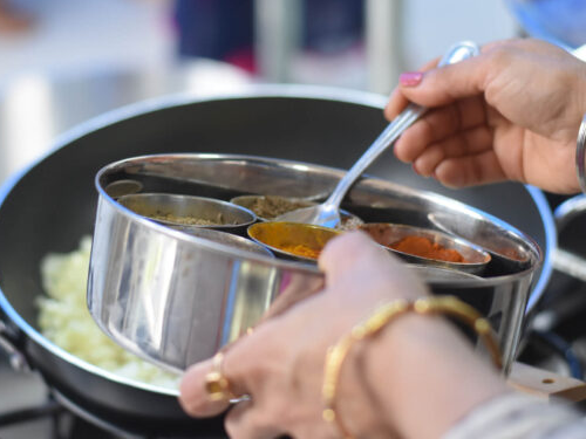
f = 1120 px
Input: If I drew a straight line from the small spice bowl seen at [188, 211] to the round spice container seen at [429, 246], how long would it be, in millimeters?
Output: The distance of the small spice bowl seen at [188, 211] from the round spice container seen at [429, 246] is about 114 mm.
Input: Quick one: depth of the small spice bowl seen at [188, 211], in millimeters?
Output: Seen from the camera, the small spice bowl seen at [188, 211] lies at a depth of 521 mm.
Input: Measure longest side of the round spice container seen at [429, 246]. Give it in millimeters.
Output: Based on the photo, the length of the round spice container seen at [429, 246] is estimated at 61 mm.
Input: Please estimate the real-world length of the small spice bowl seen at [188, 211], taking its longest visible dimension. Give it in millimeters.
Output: In the real world, the longest dimension of the small spice bowl seen at [188, 211] is about 65 mm.
